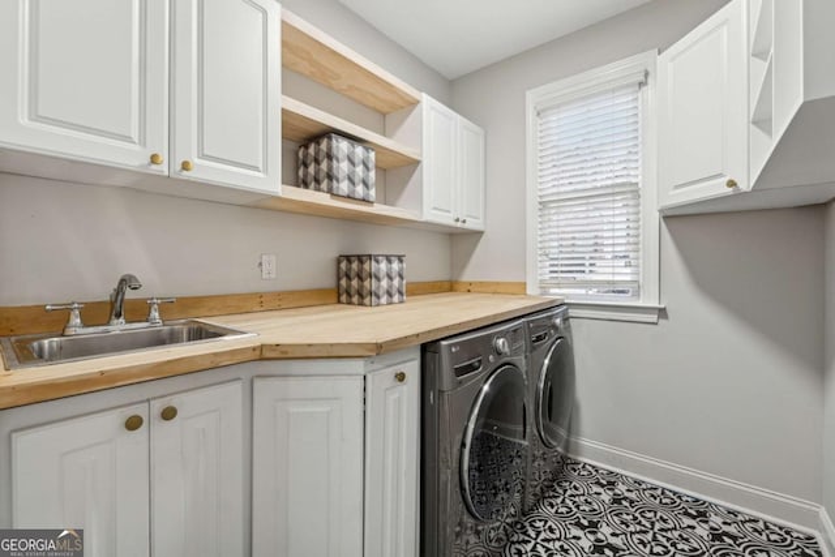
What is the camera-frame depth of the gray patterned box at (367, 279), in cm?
204.1
